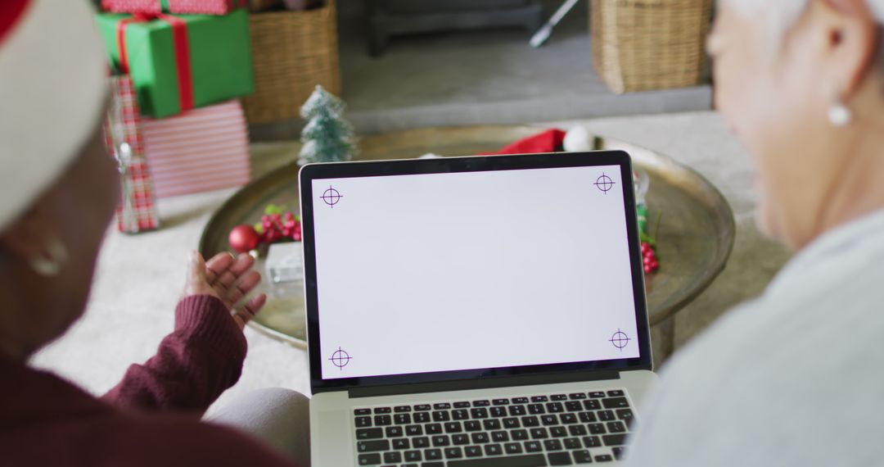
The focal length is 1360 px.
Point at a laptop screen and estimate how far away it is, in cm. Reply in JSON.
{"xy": [472, 270], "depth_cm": 143.5}
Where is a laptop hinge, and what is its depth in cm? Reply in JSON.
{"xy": [481, 384], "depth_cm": 141.5}
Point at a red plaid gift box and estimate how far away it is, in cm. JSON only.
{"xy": [129, 159], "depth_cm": 254.1}
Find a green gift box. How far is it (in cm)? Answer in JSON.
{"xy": [181, 57], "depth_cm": 260.5}
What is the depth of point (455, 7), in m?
3.40
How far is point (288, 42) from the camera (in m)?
2.93
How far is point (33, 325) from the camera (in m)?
1.09
